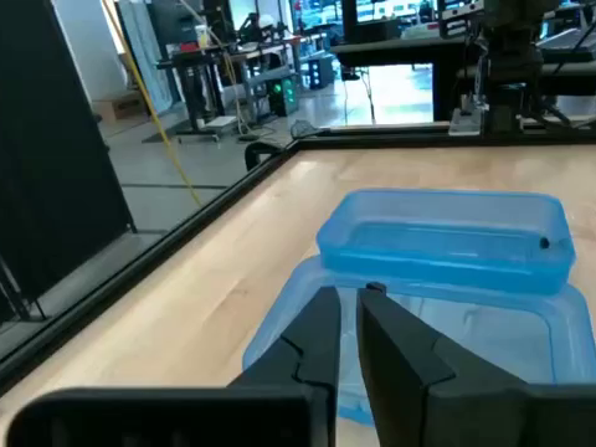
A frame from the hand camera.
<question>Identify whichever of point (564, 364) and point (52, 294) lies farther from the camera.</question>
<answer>Point (52, 294)</answer>
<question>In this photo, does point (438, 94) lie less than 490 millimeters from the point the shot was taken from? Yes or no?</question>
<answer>No</answer>
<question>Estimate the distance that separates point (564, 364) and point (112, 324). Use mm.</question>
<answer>371 millimeters</answer>
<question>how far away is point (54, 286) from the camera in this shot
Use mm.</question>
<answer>2025 millimeters</answer>
